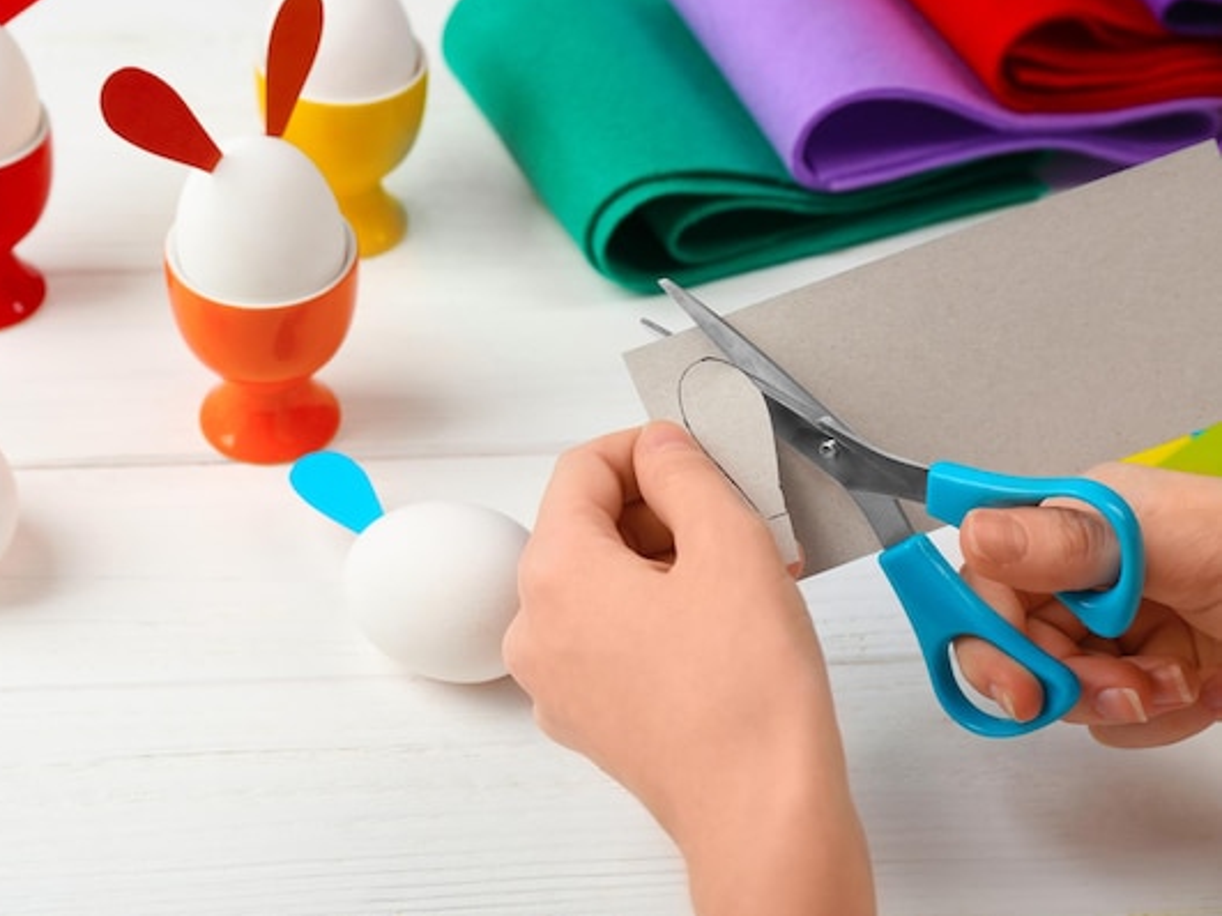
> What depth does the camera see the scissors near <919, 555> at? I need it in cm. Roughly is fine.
69 cm
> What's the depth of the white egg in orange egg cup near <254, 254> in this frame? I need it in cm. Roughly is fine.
78 cm
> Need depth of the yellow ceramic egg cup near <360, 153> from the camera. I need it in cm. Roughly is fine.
88 cm
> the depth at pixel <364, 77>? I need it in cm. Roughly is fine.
87 cm
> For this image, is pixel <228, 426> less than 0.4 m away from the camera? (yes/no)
No
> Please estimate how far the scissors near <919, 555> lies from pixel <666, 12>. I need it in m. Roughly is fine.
0.35 m
